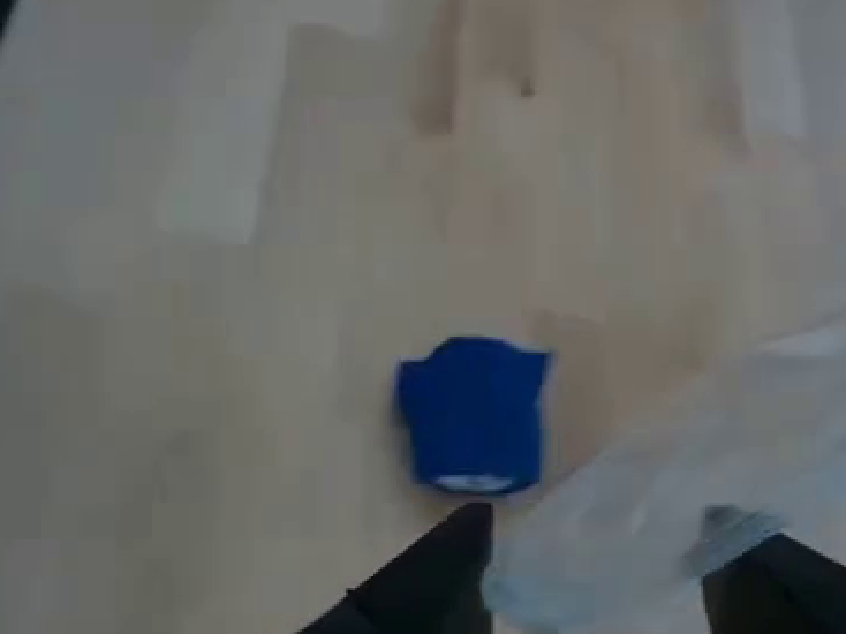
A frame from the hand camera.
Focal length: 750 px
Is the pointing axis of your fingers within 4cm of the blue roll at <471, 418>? nope
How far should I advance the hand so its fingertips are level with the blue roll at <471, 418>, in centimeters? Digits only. 18.3
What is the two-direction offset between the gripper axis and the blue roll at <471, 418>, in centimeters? left: 3.3 and down: 5.5
